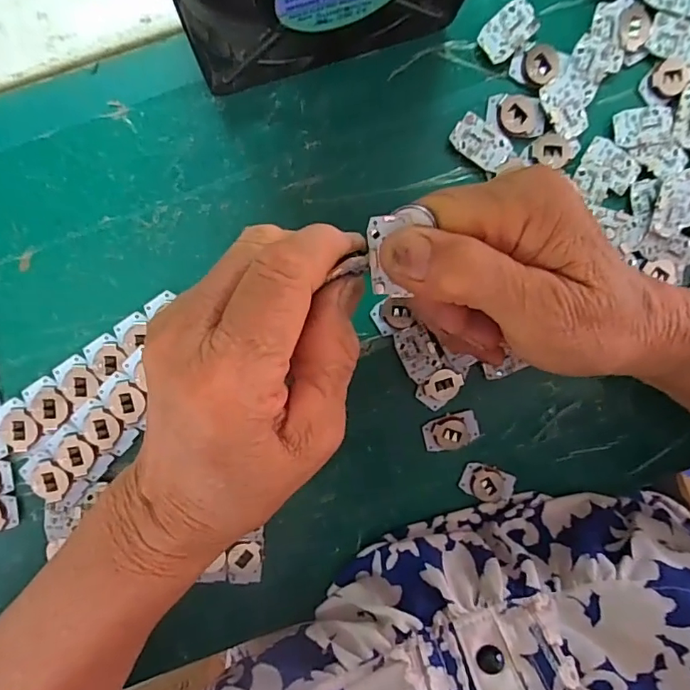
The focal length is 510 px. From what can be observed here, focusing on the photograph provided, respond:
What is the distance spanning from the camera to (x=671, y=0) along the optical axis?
0.256m

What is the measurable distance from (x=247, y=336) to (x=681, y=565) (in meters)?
0.228

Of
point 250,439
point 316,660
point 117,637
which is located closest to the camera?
point 250,439

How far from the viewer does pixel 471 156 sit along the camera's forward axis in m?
0.256

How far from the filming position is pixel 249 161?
0.250 meters

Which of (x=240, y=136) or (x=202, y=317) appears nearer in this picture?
(x=202, y=317)

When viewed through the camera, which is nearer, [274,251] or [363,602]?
[274,251]

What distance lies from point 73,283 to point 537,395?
0.245 metres

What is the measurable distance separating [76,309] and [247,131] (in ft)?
0.391

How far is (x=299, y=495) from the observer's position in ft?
0.885

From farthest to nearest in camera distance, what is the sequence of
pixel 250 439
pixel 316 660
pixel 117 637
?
1. pixel 316 660
2. pixel 117 637
3. pixel 250 439

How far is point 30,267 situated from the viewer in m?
0.246

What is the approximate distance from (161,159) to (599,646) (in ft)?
0.956

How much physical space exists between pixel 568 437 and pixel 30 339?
285 mm

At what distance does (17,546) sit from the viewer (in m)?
0.254

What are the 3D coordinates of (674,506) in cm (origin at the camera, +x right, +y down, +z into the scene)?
(25.3, 12.5, 38.5)

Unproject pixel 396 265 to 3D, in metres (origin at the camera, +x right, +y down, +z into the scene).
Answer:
(0.018, -0.027, 0.180)

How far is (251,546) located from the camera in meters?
0.265

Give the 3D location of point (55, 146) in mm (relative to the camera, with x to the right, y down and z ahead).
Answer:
(-134, -91, 240)

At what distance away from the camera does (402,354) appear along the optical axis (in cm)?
26.4

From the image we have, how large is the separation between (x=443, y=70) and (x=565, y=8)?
0.218ft

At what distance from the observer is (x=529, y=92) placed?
0.256 m

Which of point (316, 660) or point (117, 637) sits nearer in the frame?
point (117, 637)
